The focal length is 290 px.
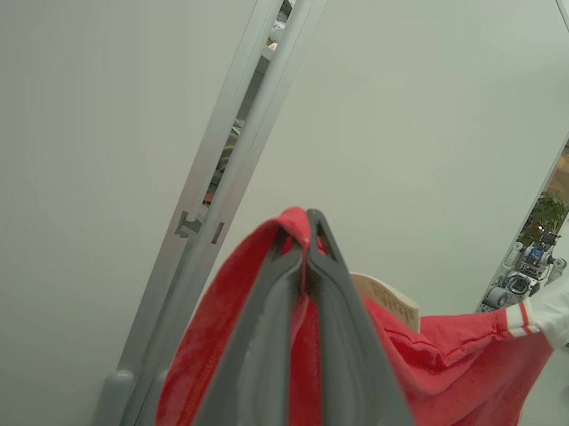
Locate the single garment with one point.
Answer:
(445, 360)

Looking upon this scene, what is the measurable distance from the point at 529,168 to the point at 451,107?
45.6 cm

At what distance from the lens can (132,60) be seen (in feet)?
1.029

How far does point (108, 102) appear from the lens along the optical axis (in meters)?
0.317

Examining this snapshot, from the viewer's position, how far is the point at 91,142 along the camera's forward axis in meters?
0.323

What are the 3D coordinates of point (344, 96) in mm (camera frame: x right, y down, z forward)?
(94, -184, 447)

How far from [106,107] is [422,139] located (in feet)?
1.732

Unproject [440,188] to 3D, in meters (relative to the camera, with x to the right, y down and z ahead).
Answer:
(0.350, -0.055, 0.638)

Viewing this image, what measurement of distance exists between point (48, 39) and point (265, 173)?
0.925 ft

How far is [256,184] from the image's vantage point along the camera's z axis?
0.430m

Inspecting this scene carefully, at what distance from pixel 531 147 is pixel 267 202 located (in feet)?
2.655

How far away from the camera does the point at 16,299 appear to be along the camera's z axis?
342mm

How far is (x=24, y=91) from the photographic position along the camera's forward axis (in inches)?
11.08

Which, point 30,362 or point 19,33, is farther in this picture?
point 30,362

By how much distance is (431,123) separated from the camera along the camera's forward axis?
0.555 metres

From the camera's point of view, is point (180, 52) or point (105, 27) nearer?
point (105, 27)

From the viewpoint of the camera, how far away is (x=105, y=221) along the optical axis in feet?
1.174

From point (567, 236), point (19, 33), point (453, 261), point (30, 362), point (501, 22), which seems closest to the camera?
point (19, 33)
